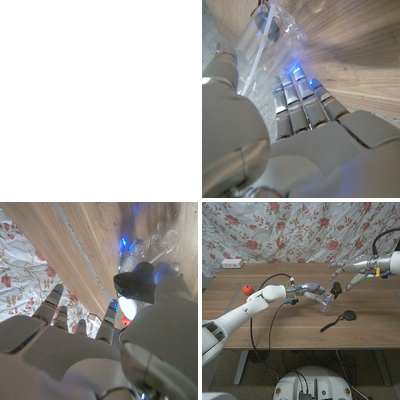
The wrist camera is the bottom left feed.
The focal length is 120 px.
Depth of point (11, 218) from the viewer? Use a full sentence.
Point (11, 218) sits 45.1 cm from the camera.
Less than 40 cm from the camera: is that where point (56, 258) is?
No
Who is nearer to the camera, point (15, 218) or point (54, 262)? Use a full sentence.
Checking point (15, 218) against point (54, 262), the one with less depth is point (15, 218).
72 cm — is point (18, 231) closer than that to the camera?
Yes
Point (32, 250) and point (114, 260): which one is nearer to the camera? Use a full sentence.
Comparing point (32, 250) with point (114, 260), the nearer to the camera is point (114, 260).
